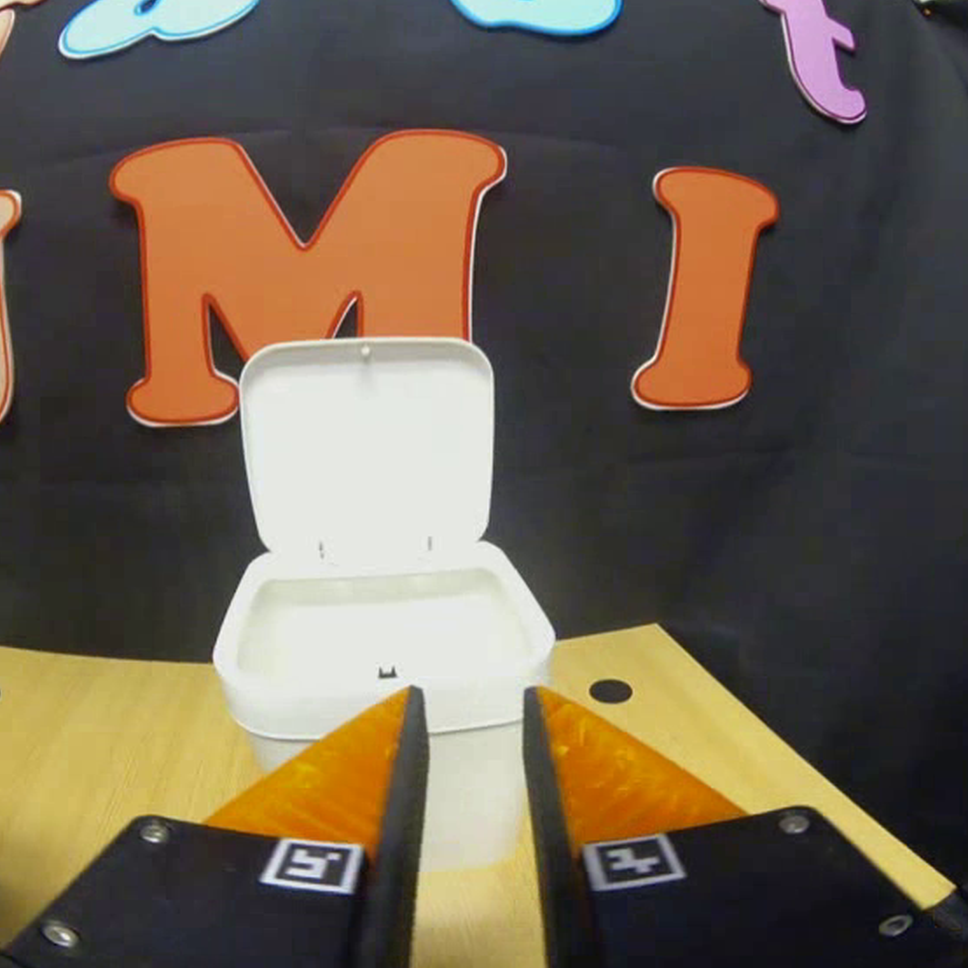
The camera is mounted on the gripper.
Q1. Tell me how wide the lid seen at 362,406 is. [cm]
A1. Edge to edge, the lid seen at 362,406 spans 18.7 cm.

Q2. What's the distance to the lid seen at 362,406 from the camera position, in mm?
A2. The lid seen at 362,406 lies at roughly 401 mm from the camera.

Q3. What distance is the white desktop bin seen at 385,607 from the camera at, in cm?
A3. The z-distance from the camera to the white desktop bin seen at 385,607 is 43.7 cm.

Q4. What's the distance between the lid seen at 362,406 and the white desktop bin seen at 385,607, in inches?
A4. A string stretched from the lid seen at 362,406 to the white desktop bin seen at 385,607 would measure 7.2 in.

